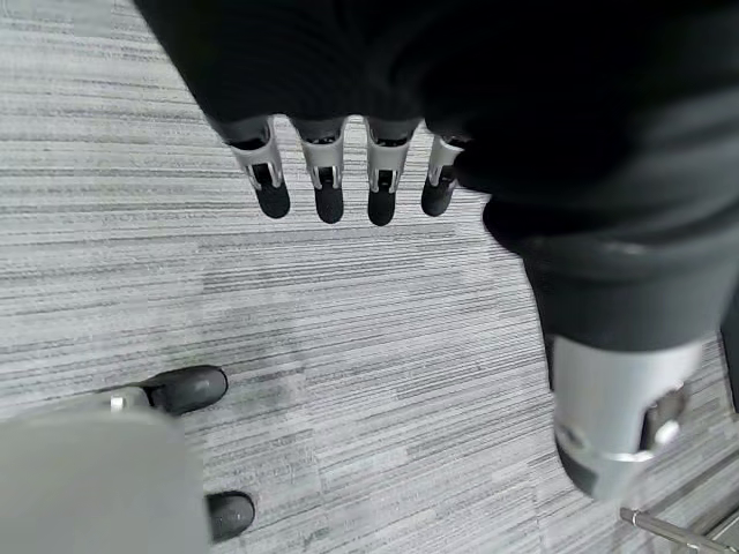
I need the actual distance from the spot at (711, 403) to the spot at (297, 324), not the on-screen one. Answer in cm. Around 137.9 centimetres, point to point.
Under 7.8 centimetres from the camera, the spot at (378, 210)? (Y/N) N
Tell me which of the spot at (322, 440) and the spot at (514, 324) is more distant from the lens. The farther one is the spot at (514, 324).
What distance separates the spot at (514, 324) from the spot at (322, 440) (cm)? Around 49.3 centimetres, point to point.
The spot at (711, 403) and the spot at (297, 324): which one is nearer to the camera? That would be the spot at (297, 324).
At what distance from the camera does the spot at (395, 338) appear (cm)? Around 69.3 centimetres.
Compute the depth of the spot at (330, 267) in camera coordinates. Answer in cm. The spot at (330, 267) sits about 65.6 centimetres away.
